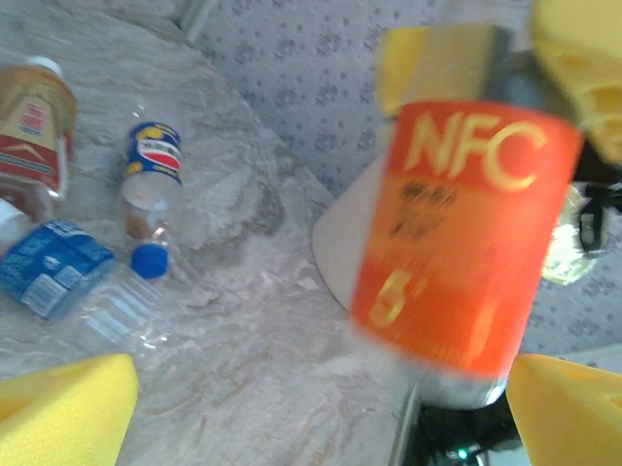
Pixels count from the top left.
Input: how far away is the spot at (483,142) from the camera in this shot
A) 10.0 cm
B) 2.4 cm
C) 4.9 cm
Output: A
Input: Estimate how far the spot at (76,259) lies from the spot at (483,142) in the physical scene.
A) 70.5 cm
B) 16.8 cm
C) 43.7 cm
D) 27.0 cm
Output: D
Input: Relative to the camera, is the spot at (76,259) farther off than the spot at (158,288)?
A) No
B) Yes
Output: A
